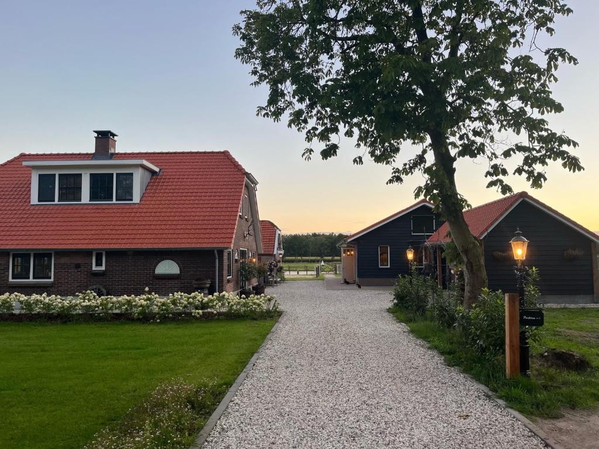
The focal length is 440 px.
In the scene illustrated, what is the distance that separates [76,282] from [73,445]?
13.5 meters

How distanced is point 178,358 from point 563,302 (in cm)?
1552

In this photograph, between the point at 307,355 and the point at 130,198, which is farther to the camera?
the point at 130,198

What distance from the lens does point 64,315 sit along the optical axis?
12.5 metres

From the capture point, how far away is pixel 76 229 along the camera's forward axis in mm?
16953

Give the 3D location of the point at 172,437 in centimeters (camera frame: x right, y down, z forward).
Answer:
(-131, 219, 452)

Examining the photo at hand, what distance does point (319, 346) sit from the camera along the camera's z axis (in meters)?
9.63

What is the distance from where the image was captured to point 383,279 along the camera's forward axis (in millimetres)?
25609

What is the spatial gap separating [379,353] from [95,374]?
5.24 meters

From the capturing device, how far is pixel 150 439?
4406mm

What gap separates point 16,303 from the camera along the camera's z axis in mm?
15305

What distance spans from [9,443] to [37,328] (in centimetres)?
805

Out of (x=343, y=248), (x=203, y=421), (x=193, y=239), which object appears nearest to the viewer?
(x=203, y=421)

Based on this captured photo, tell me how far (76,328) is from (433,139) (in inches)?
402

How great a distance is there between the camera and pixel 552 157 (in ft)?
29.5

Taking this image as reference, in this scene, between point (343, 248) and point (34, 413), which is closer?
point (34, 413)

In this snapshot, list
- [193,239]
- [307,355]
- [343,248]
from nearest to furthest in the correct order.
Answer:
1. [307,355]
2. [193,239]
3. [343,248]

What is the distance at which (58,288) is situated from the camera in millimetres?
16453

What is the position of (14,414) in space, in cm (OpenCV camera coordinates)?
(-343, 229, 530)

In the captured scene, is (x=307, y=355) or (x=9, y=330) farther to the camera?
(x=9, y=330)

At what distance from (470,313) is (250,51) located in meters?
8.05

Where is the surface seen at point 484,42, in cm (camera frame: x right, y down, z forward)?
(402, -396, 956)

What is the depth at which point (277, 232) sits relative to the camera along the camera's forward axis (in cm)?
3256
